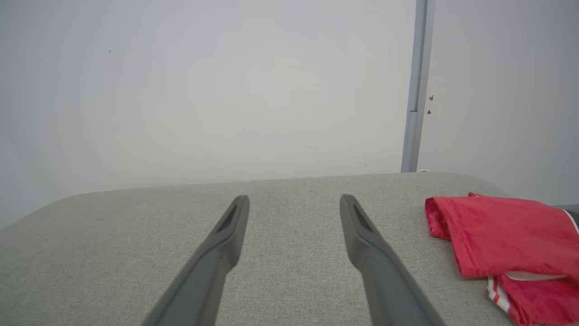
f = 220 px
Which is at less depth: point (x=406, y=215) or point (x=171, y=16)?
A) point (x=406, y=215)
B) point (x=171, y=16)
A)
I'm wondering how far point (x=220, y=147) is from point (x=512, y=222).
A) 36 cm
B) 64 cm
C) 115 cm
B)
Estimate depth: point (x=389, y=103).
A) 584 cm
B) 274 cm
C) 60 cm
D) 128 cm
C)
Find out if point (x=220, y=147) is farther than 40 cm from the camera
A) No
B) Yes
B)
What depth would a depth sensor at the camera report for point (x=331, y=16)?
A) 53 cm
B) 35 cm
A)
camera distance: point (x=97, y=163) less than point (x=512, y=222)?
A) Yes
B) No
B)
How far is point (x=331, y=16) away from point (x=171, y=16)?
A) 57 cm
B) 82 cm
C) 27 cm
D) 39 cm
D)
